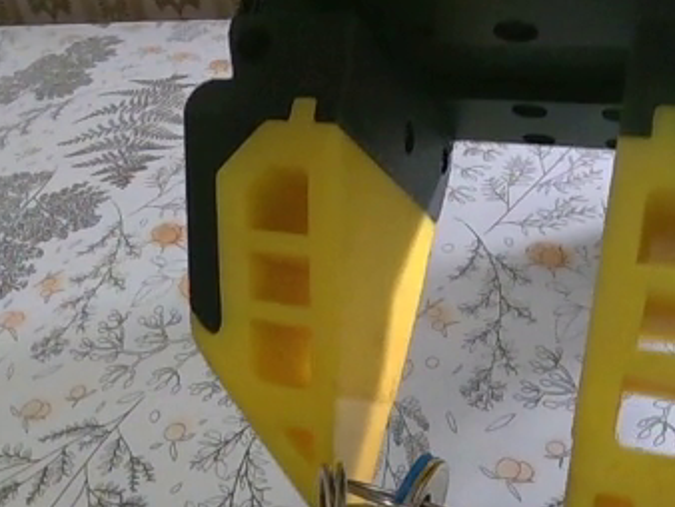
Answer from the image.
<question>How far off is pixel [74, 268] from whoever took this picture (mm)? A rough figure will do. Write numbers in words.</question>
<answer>four hundred fourteen millimetres</answer>
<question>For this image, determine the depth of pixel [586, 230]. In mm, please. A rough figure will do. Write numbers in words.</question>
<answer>three hundred ninety-one millimetres</answer>
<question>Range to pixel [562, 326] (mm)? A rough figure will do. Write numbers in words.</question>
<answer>three hundred forty millimetres</answer>
